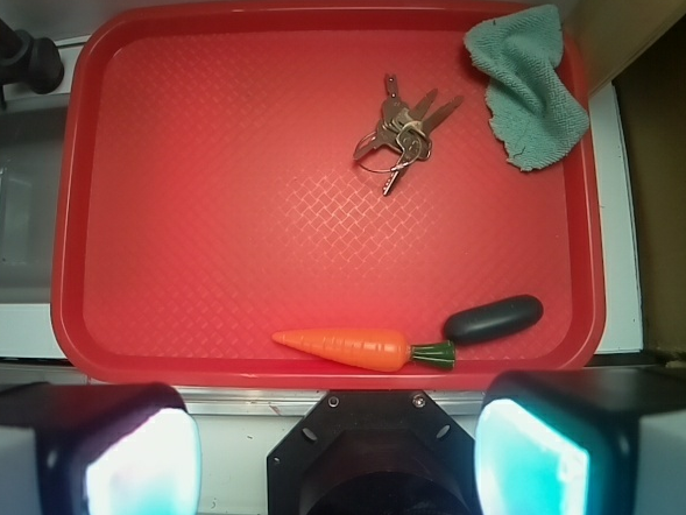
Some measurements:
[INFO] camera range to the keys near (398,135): 30.7 centimeters
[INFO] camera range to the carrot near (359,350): 27.0 centimeters
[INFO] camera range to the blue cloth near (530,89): 30.0 centimeters
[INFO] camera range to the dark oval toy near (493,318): 27.6 centimeters
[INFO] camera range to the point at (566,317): 29.5 centimeters
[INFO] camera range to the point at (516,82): 30.0 centimeters
